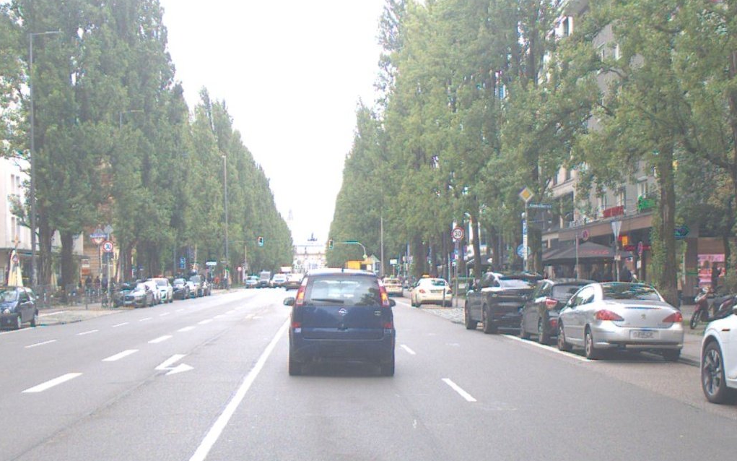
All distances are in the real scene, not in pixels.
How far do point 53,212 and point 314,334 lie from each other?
52080mm

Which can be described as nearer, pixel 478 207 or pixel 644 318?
pixel 644 318

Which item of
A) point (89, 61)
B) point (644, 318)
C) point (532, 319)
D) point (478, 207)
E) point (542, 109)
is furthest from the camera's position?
point (89, 61)

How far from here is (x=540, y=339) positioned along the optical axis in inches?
1141

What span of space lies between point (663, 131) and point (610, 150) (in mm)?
5353

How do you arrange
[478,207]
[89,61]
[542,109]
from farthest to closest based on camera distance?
[89,61] > [478,207] > [542,109]

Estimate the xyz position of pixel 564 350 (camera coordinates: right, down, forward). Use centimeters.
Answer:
(412, 242, 2462)

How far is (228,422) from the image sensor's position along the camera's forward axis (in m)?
12.1

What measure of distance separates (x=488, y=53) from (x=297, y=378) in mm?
40487

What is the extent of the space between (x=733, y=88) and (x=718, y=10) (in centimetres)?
531

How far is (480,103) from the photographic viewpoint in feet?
193

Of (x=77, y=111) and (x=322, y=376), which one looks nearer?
(x=322, y=376)

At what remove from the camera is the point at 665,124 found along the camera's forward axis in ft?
99.1

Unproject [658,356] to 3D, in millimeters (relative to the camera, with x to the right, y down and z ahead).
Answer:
(5816, 2407, 23419)

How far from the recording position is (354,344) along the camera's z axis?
17.3 meters

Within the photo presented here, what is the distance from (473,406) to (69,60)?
55.9 metres

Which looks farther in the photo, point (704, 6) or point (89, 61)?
point (89, 61)

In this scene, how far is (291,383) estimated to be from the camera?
16.8m

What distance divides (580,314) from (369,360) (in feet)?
21.9

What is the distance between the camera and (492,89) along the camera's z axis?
69.4 m

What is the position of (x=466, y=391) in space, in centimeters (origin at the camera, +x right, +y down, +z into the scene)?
(133, 208, 1582)

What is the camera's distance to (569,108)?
3691cm

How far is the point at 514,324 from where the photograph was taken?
32274 millimetres
